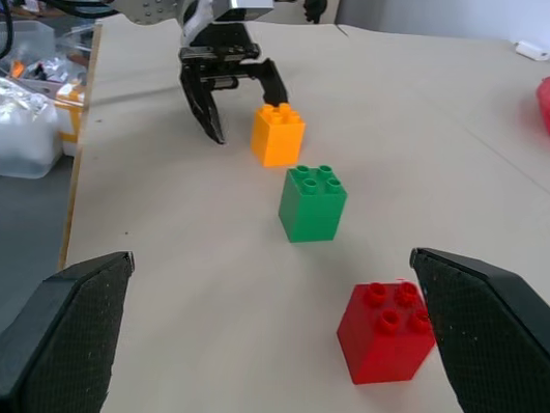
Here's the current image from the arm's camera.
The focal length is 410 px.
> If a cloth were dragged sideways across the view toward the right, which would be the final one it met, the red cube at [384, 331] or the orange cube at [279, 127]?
The red cube
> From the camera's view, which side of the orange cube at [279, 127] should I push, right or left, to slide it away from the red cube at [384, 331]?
Right
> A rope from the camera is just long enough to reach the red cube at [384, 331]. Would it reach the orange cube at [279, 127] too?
No
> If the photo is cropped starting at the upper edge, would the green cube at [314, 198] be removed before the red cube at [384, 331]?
Yes
